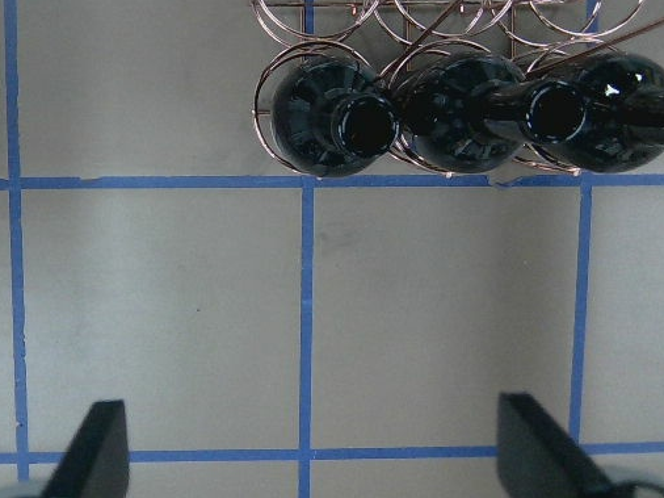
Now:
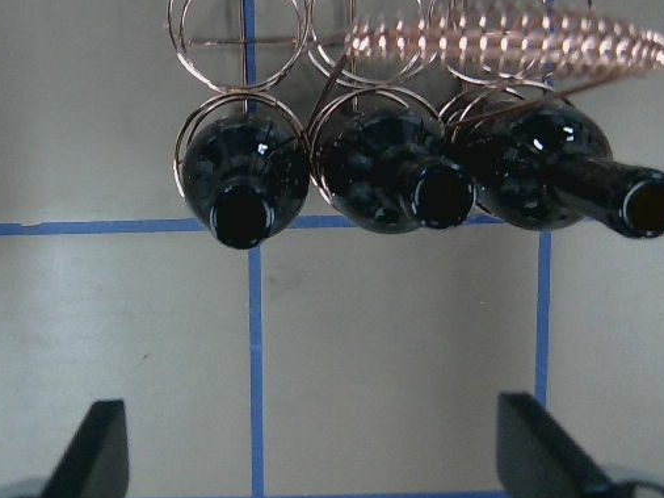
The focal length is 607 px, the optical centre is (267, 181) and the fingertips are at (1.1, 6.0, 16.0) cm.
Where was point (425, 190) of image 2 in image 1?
[540, 104]
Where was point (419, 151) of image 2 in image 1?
[506, 85]
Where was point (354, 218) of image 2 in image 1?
[434, 157]
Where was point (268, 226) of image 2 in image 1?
[392, 136]
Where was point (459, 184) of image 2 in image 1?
[572, 100]
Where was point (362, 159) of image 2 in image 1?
[447, 100]
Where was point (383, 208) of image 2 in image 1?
[470, 141]
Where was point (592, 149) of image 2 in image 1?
out of view
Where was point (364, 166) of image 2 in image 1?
[448, 105]
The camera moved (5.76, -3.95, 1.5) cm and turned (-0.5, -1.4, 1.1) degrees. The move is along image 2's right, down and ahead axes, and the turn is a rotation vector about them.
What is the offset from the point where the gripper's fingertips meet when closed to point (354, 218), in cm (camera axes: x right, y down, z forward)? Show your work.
Same point in image 1: (434, 157)
Lens distortion: small
With the camera's turn undone = (434, 157) rotated by (0.5, 1.4, -1.1) degrees = (450, 148)
Shift in x = 450 − 354 = 96 px
Pixels from centre = 450 − 267 = 183 px
Depth = (focal length × move right − pixels from centre × move ahead) ÷ shift = (607 × 5.76 − 183 × 1.5) ÷ 96 = (3496.32 − 274.5) ÷ 96 = 3221.82 ÷ 96 = 33.6 cm
Right of the camera = (x − centre x) × depth ÷ focal length = (354 − 267) × 33.6 ÷ 607 = 4.8 cm
Down from the camera = (y − centre y) × depth ÷ focal length = (218 − 181) × 33.6 ÷ 607 = 2.0 cm
Offset = (right, down, depth) − fingertips = (4.8, 2.0, 33.6) − (1.1, 6.0, 16.0) = (3.7, -4.0, 17.6) cm
Between the fingers? no
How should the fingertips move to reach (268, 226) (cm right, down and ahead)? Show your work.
Same point in image 1: (392, 136)
Lens distortion: small
With the camera's turn undone = (392, 136) rotated by (0.5, 1.4, -1.1) degrees = (407, 128)
Shift in x = 407 − 268 = 139 px
Pixels from centre = 407 − 267 = 140 px
Depth = (focal length × move right − pixels from centre × move ahead) ÷ shift = (607 × 5.76 − 140 × 1.5) ÷ 139 = (3496.32 − 210) ÷ 139 = 3286.32 ÷ 139 = 23.6 cm
Right of the camera = (x − centre x) × depth ÷ focal length = (268 − 267) × 23.6 ÷ 607 = 0.0 cm
Down from the camera = (y − centre y) × depth ÷ focal length = (226 − 181) × 23.6 ÷ 607 = 1.7 cm
Offset = (right, down, depth) − fingertips = (0.0, 1.7, 23.6) − (1.1, 6.0, 16.0) = (-1.1, -4.3, 7.6) cm
Between the fingers? no
